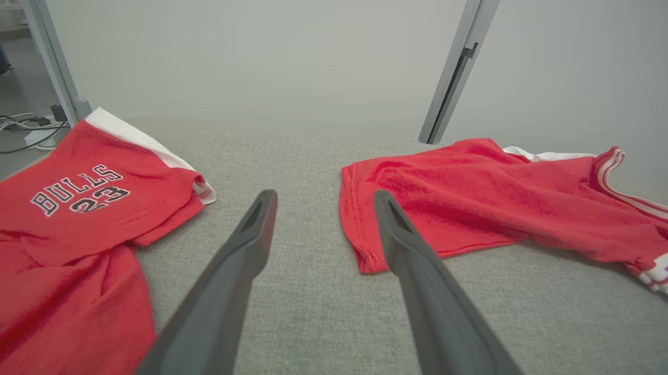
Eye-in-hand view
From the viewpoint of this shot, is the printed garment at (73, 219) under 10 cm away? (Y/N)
N
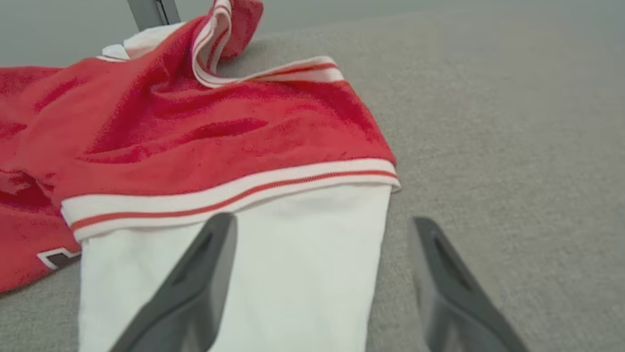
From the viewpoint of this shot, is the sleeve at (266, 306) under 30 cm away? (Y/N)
Y
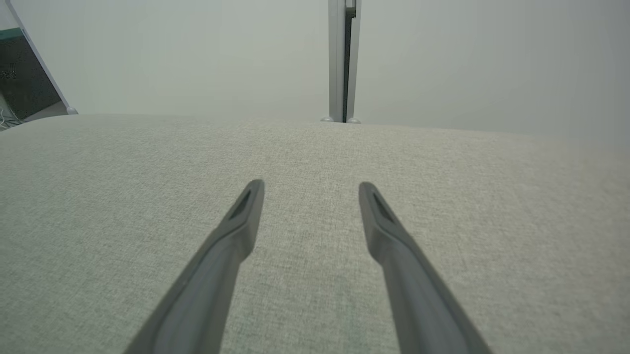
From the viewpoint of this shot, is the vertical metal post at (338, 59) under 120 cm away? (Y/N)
Y
